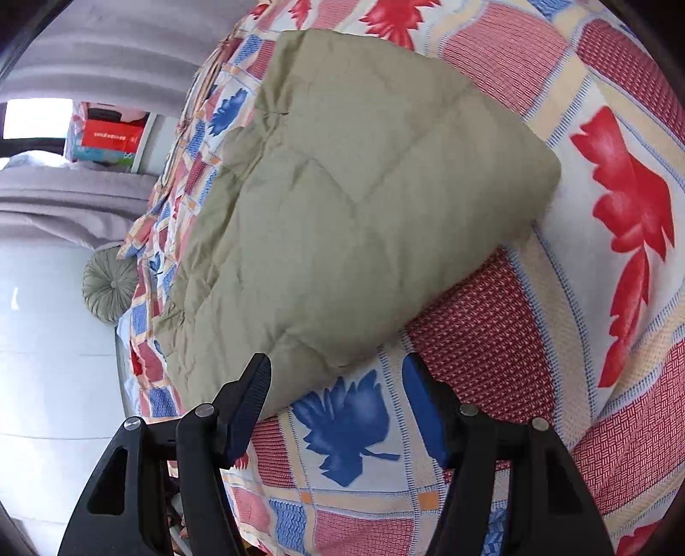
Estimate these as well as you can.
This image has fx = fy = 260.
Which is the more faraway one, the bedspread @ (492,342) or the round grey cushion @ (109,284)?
the round grey cushion
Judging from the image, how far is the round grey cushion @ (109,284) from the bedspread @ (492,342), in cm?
134.5 cm
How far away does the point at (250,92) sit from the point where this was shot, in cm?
38.6 cm
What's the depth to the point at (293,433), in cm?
27.5 cm
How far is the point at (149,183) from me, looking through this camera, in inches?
37.3 in
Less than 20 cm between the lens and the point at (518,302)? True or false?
true
